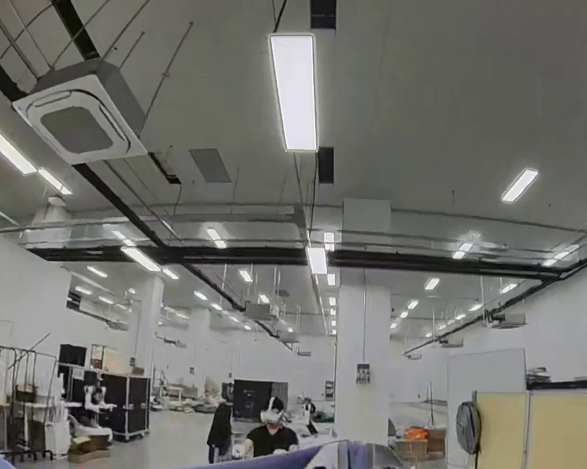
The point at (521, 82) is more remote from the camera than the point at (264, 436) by 1.06 m.
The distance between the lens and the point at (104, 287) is 7.25 m.
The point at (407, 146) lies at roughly 5.53 m from the camera.
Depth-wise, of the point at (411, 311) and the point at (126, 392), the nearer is the point at (126, 392).
